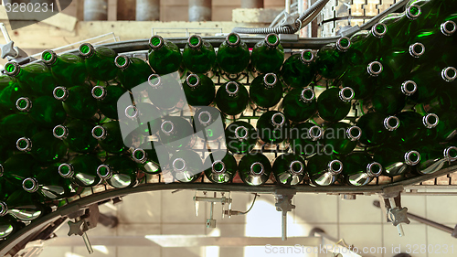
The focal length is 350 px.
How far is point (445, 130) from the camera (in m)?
0.834
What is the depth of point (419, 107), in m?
0.848
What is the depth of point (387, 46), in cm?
86.1
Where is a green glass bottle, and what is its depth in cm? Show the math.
Position in the image: (48, 185)
Edges: (23, 180), (75, 190)
Size in pixels = sqrt((75 - 23)^2 + (190 - 180)^2) = 53 px
True size: about 12.5 cm
Distance = focal length * true size / size in pixels = 350 * 12.5 / 53 = 82.5 cm
